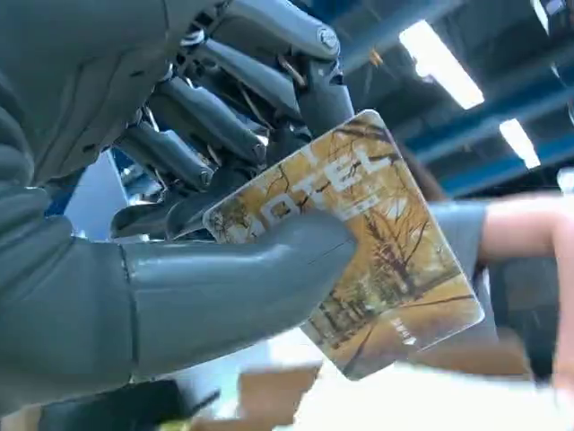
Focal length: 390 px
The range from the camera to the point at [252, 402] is 25.2 cm.
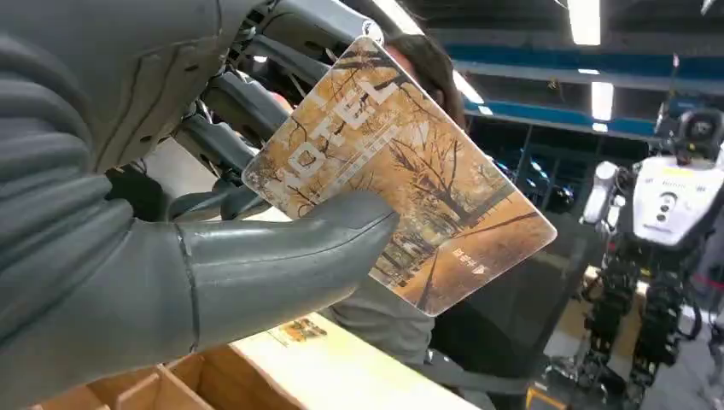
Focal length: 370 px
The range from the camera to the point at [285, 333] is 52.9 cm.
